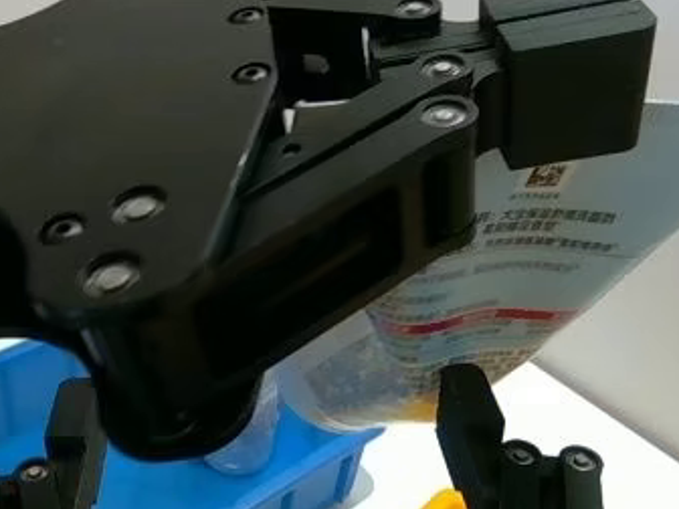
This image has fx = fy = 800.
- the surface at [530, 110] range from camera: 12.2 centimetres
- d(the surface at [530, 110], the surface at [641, 7]): 2.1 centimetres
- distance from camera to the surface at [409, 33]: 13.1 centimetres
- the surface at [182, 330] camera distance: 8.8 centimetres
- estimated 3D distance, the surface at [360, 174] to the surface at [409, 33]: 4.2 centimetres
- the surface at [158, 409] ↔ the surface at [455, 362] distance: 10.3 centimetres
- the surface at [455, 362] camera range: 18.4 centimetres
